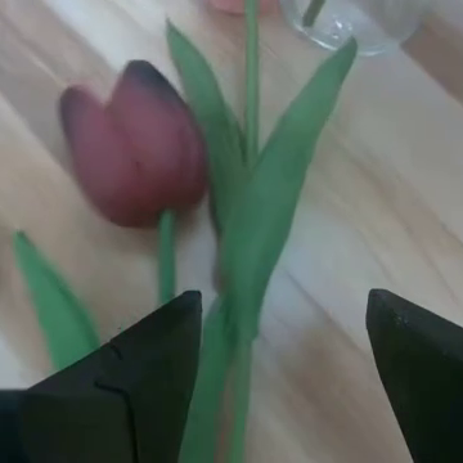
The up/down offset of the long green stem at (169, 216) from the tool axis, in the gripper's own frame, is 0.7 in up.
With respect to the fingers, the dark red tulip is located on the left.
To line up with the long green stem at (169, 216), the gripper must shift left.
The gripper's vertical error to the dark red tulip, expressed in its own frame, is 1.6 in up.
